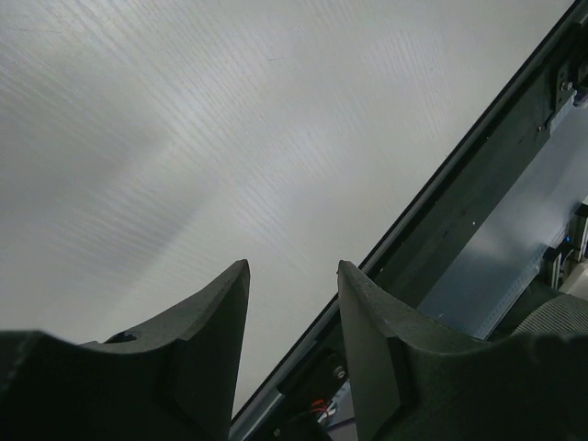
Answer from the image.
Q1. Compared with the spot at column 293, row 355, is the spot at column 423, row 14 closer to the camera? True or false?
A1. True

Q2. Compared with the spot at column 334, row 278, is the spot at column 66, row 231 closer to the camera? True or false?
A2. True

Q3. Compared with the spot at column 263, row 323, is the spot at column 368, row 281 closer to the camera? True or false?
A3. True

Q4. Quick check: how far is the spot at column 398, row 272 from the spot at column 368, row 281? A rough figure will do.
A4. 31 centimetres

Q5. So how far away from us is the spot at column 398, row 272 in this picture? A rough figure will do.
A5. 41 centimetres

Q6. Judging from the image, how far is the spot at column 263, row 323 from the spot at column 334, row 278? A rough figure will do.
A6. 8 centimetres

